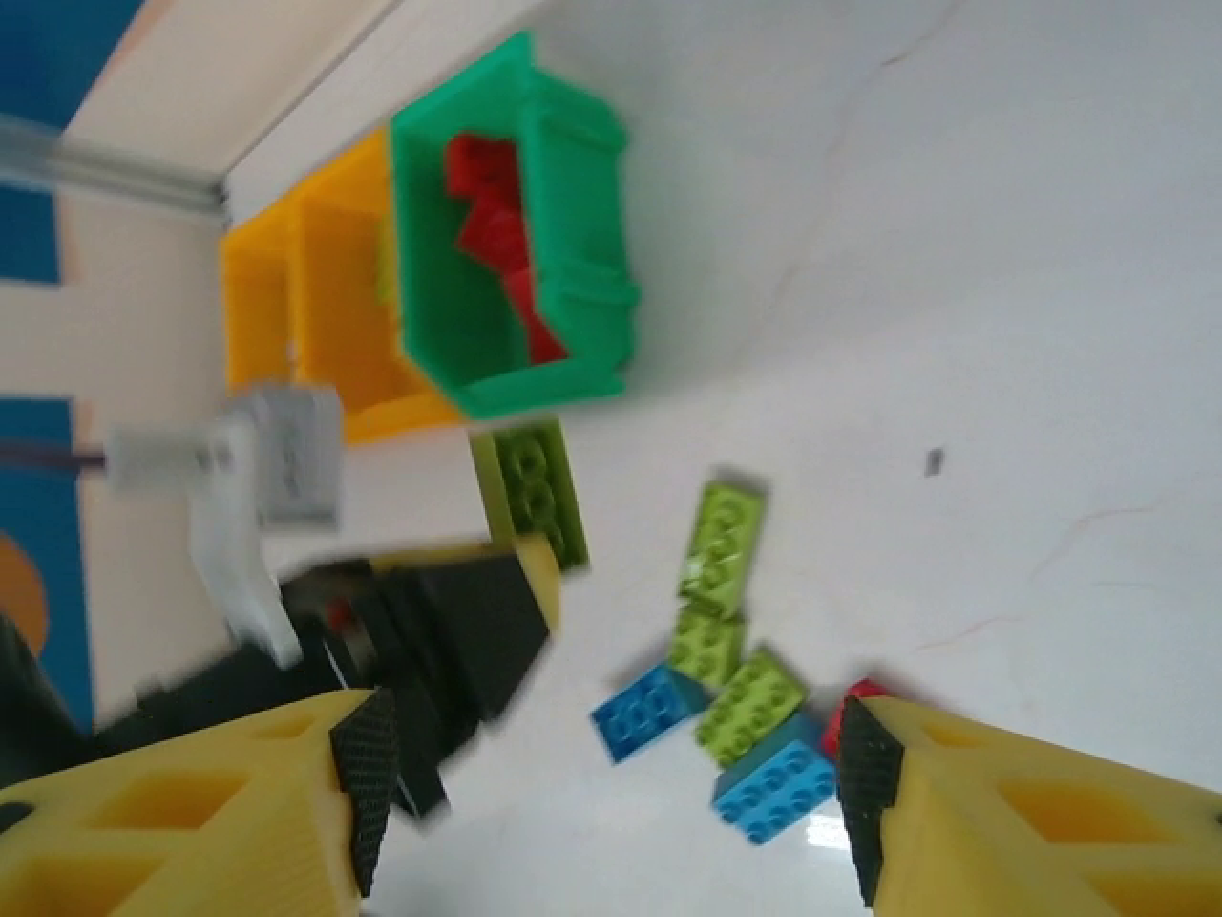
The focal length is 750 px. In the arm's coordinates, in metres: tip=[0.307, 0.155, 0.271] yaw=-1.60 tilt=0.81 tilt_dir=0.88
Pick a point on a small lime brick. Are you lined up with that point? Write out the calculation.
Small lime brick: at (760, 696)
Where the gripper would land, going straight down: (1041, 544)
Offset right in the picture ≈ -0.119 m
Offset up in the picture ≈ -0.081 m
Picture right, in the arm's axes = (cos(yaw), sin(yaw)) = (cos(-1.60), sin(-1.60)) = (-0.029, -1.000)
Picture up, in the arm's axes = (-sin(yaw), cos(yaw)) = (1.000, -0.029)
Move = offset right × picture right + offset up × picture up = -0.119 × (-0.029, -1.000) + (-0.081) × (1.000, -0.029) = (-0.078, 0.121) m
New position = tip + move = (0.307, 0.155) + (-0.078, 0.121) = (0.229, 0.276) m
Length of the move = √((-0.078)² + 0.121²) = 0.144 m
Lined up (within 0.02 m)? 0.144 ≥ 0.02, so no
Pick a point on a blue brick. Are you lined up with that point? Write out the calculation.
Blue brick: at (663, 696)
Where the gripper would land, going straight down: (1041, 544)
Offset right in the picture ≈ -0.169 m
Offset up in the picture ≈ -0.090 m
Picture right, in the arm's axes = (cos(yaw), sin(yaw)) = (cos(-1.60), sin(-1.60)) = (-0.029, -1.000)
Picture up, in the arm's axes = (-sin(yaw), cos(yaw)) = (1.000, -0.029)
Move = offset right × picture right + offset up × picture up = -0.169 × (-0.029, -1.000) + (-0.090) × (1.000, -0.029) = (-0.085, 0.172) m
New position = tip + move = (0.307, 0.155) + (-0.085, 0.172) = (0.222, 0.327) m
Length of the move = √((-0.085)² + 0.172²) = 0.192 m
Lined up (within 0.02 m)? 0.192 ≥ 0.02, so no
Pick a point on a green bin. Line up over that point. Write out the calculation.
Green bin: at (464, 335)
Where the gripper would land, going straight down: (1041, 544)
Offset right in the picture ≈ -0.303 m
Offset up in the picture ≈ 0.107 m
Picture right, in the arm's axes = (cos(yaw), sin(yaw)) = (cos(-1.60), sin(-1.60)) = (-0.029, -1.000)
Picture up, in the arm's axes = (-sin(yaw), cos(yaw)) = (1.000, -0.029)
Move = offset right × picture right + offset up × picture up = -0.303 × (-0.029, -1.000) + 0.107 × (1.000, -0.029) = (0.116, 0.300) m
New position = tip + move = (0.307, 0.155) + (0.116, 0.300) = (0.423, 0.455) m
Length of the move = √(0.116² + 0.300²) = 0.322 m
Lined up already (within 0.02 m)? 0.322 ≥ 0.02, so no
